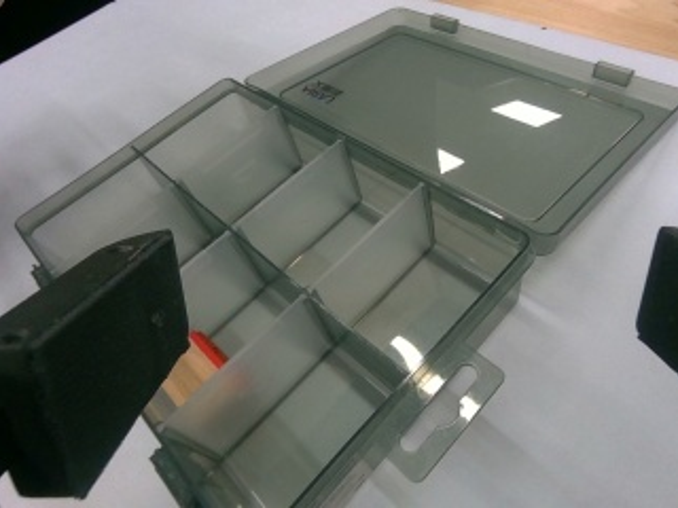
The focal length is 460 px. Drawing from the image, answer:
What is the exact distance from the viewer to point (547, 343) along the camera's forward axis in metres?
0.17

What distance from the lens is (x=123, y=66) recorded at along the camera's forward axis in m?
0.39

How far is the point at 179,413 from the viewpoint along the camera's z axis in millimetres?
148

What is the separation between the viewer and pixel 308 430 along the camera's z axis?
0.577 feet

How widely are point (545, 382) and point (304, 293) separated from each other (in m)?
0.10

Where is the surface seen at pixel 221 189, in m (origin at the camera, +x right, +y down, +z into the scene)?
(-0.058, -0.032, 0.236)

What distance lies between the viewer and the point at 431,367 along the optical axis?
0.14 meters

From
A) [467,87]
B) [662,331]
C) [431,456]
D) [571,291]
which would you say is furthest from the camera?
[467,87]

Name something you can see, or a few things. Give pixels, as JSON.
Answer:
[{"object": "tray", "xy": [501, 265]}]

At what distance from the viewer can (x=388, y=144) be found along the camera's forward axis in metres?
0.26

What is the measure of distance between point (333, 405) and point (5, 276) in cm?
21.1

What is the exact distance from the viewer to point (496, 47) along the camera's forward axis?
0.29 meters

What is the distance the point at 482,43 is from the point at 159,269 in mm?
290

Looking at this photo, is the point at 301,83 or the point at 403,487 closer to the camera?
the point at 403,487

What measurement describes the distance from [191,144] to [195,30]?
0.648ft

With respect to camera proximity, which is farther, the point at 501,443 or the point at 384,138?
the point at 384,138

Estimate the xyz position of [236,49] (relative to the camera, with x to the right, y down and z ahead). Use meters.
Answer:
(-0.079, -0.159, 0.366)

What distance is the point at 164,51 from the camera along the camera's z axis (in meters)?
0.39
